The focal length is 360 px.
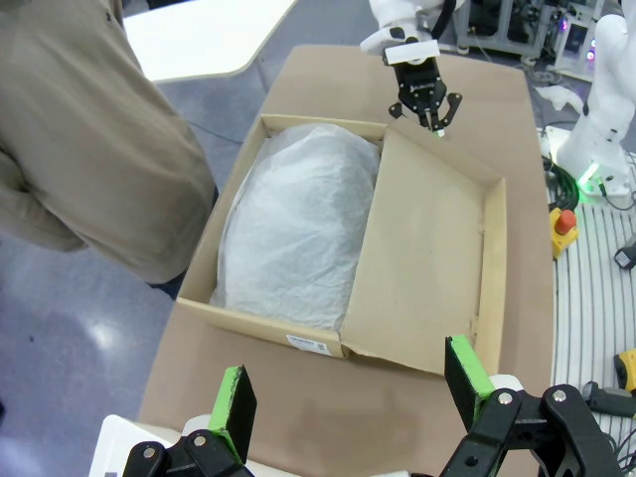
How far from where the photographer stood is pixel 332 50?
0.833 m

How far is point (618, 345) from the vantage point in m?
0.539

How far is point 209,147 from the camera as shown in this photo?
197.2cm

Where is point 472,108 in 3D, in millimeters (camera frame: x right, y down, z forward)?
(327, -286, 683)

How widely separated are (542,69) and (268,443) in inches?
103.12

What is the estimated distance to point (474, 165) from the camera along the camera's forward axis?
1.821ft

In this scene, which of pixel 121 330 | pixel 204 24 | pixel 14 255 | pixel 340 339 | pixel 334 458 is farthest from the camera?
pixel 14 255

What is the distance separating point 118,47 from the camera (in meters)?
0.445

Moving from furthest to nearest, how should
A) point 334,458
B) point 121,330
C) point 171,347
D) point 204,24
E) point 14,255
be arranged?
point 14,255
point 121,330
point 204,24
point 171,347
point 334,458

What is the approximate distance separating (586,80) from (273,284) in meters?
2.645

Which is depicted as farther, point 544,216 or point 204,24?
point 204,24

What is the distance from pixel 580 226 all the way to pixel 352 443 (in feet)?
2.203

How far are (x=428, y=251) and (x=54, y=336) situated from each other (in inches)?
81.03

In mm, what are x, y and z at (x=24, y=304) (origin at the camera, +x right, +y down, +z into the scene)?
(-1867, 385, 1732)

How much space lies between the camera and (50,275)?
5.884 ft

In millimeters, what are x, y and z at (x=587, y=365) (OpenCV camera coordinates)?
(525, 236, 538)

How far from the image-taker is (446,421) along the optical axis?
430 millimetres

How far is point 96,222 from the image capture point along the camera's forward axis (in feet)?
1.637

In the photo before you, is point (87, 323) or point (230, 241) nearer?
point (230, 241)

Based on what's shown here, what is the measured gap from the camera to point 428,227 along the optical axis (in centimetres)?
48.8

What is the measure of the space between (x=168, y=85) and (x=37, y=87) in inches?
91.79

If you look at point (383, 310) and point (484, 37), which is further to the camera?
point (484, 37)

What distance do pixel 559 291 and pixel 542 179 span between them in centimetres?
22.9
